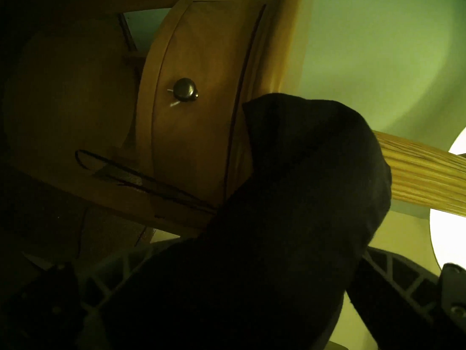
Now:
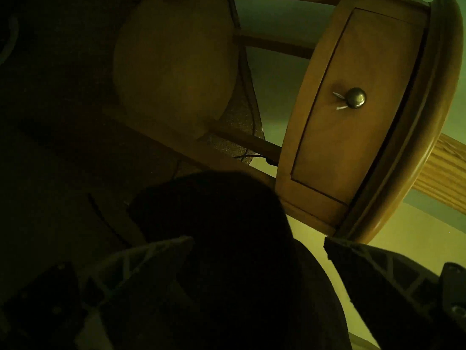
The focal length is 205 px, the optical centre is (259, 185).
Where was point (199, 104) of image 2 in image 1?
[95, 133]
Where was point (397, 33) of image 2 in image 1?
[231, 15]
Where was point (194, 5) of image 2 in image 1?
[79, 35]
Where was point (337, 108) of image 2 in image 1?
[171, 105]
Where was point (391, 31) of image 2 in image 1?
[225, 15]
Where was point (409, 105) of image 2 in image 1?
[244, 87]
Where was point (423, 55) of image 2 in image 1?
[257, 29]
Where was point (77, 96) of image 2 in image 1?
out of view
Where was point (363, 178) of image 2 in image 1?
[222, 177]
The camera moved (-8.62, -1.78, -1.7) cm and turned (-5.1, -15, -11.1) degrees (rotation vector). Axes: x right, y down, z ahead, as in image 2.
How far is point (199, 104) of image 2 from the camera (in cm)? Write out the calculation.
In image 1: (95, 133)
Lens distortion: too large to triangulate
Depth by eye ≈ 58.4 cm
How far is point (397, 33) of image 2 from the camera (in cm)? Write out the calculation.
In image 1: (231, 15)
Lens distortion: too large to triangulate
Depth by eye ≈ 16.7 cm
